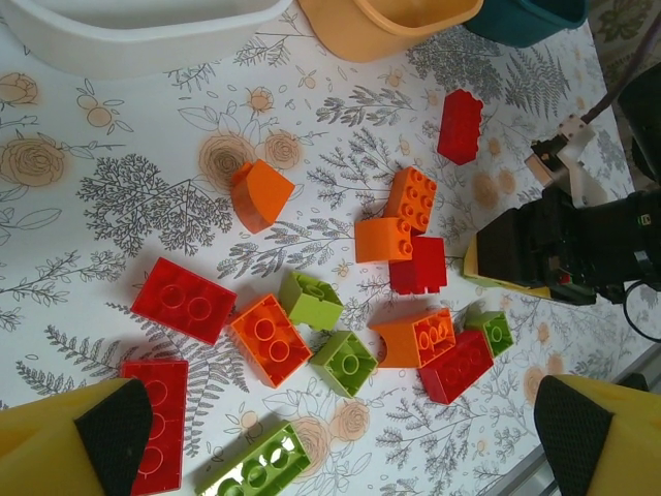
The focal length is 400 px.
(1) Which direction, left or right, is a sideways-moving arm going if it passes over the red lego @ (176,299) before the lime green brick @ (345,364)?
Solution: Right
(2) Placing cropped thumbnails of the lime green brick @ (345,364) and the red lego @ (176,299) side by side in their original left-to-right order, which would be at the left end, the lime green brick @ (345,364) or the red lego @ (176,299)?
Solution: The red lego
